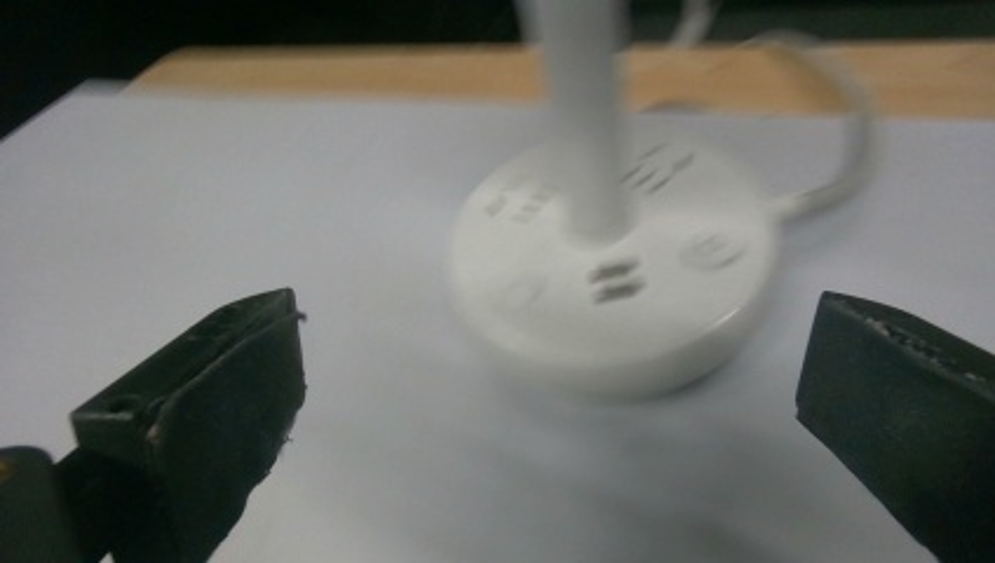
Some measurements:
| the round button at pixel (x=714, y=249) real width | 0.7 inches |
